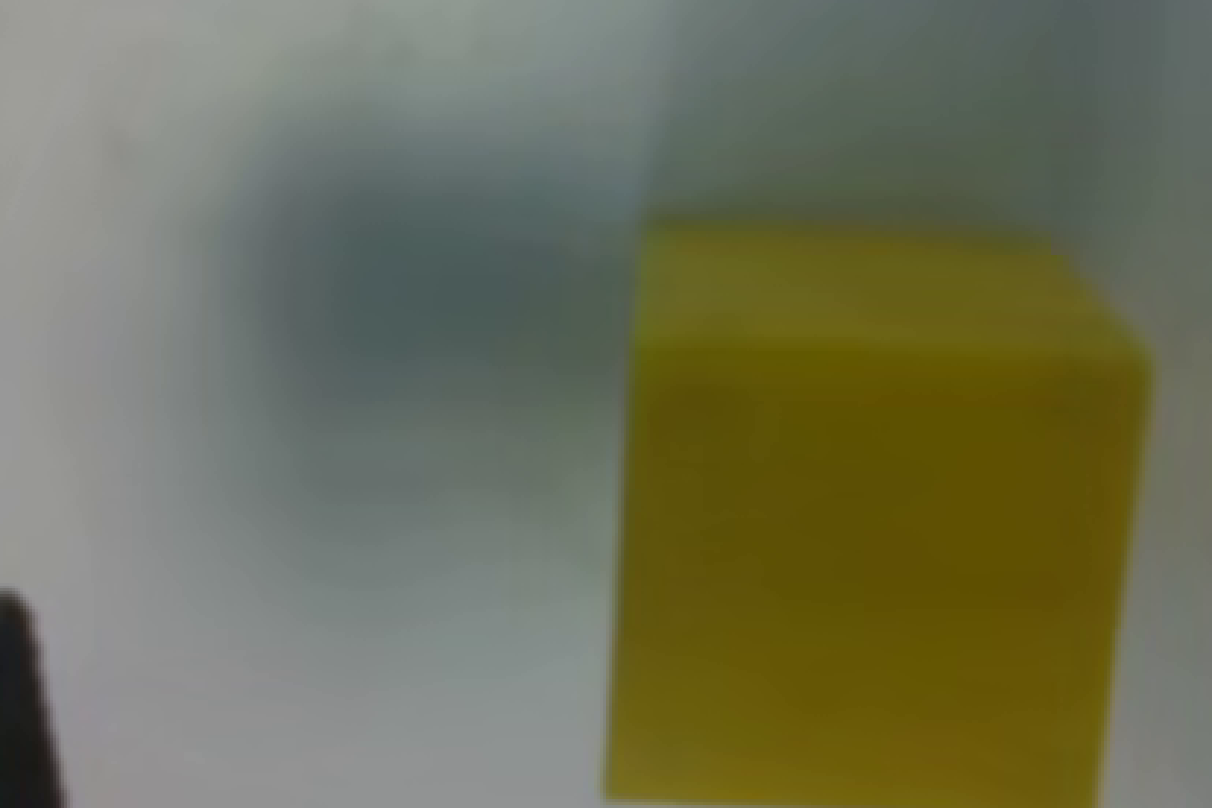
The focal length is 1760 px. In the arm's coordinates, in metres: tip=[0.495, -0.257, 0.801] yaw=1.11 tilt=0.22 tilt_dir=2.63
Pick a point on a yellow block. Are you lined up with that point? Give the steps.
Yellow block: at (888, 428)
Where the gripper would land: (732, 620)
Offset right in the picture ≈ 0.012 m
Offset up in the picture ≈ 0.015 m
Picture right, in the arm's axes = (cos(yaw), sin(yaw)) = (cos(1.11), sin(1.11)) = (0.445, 0.896)
Picture up, in the arm's axes = (-sin(yaw), cos(yaw)) = (-0.896, 0.445)
Move = offset right * picture right + offset up * picture up = 0.012 * (0.445, 0.896) + 0.015 * (-0.896, 0.445) = (-0.008, 0.017) m
Goal = tip + move = (0.495, -0.257) + (-0.008, 0.017) = (0.487, -0.240) m
Distance to move = sqrt((-0.008)^2 + 0.017^2) = 0.019 m
Lined up (within 0.02 m)? 0.019 < 0.02, so yes
